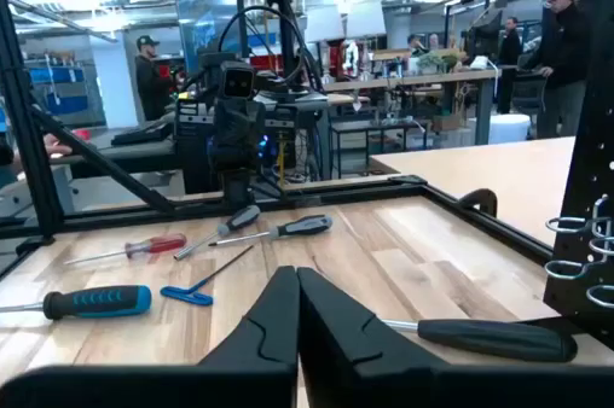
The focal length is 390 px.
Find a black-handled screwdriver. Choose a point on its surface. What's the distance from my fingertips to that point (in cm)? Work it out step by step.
Where the fingertips would meet: pixel (299, 286), depth ~ 10.9 cm
Black-handled screwdriver: pixel (507, 339), depth ~ 32.2 cm
Forward = object depth - fingertip depth = 32.2 - 10.9 = 21.3 cm
Right of the fingertips ~ 19.3 cm
Down from the fingertips ~ 8.1 cm
Straight-line distance = sqrt(forward**2 + right**2 + down**2) = sqrt(21.3**2 + 19.3**2 + 8.1**2) = 29.9 cm
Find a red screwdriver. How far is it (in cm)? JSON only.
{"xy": [163, 243], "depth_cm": 63.9}
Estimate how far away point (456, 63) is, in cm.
294.1
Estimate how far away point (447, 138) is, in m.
3.168
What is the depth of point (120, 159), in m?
1.065
